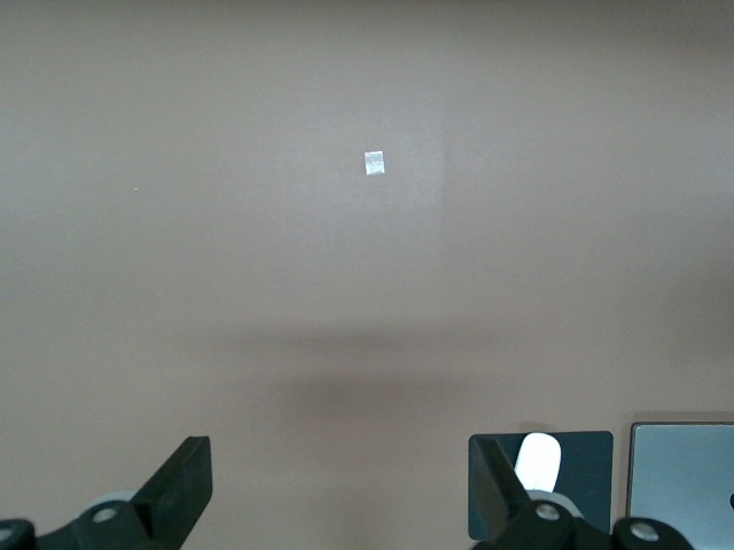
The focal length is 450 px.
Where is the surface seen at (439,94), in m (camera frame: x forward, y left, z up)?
(0.577, -0.090, 0.242)

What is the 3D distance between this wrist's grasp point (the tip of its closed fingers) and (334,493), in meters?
0.542

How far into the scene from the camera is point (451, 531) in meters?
0.650

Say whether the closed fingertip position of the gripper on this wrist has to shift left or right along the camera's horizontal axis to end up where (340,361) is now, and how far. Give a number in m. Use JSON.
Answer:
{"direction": "left", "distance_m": 0.032}

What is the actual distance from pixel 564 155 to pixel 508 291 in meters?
0.195

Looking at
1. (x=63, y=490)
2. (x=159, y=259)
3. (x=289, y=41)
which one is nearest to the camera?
(x=289, y=41)

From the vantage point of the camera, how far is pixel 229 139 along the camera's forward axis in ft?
1.919

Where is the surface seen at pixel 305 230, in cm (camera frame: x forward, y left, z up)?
(60.0, 8.8, 6.6)

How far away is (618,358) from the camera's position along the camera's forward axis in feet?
2.030

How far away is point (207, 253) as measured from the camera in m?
0.604

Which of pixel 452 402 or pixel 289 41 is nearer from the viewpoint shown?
pixel 289 41

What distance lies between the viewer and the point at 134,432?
0.635m

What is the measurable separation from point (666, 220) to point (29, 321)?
88.9 cm

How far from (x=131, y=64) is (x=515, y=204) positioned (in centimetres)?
53.6

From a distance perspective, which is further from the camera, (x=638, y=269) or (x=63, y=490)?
(x=63, y=490)

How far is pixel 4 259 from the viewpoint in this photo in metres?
0.605

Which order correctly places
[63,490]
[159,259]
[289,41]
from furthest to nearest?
1. [63,490]
2. [159,259]
3. [289,41]

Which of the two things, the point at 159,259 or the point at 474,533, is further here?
the point at 474,533

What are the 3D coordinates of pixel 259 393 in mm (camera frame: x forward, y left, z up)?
(627, 157, -161)

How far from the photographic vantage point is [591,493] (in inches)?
25.18

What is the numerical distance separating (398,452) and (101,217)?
20.68 inches

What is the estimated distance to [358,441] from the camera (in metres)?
0.634

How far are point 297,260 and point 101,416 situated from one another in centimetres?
36.4

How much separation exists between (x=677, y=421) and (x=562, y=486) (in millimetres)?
188

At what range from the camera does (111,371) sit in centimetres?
62.4

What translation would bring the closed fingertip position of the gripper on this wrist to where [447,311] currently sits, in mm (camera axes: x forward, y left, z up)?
(448, -116, 19)

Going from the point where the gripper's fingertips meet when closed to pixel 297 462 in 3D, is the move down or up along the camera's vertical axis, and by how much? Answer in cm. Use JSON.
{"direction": "down", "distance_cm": 20.1}
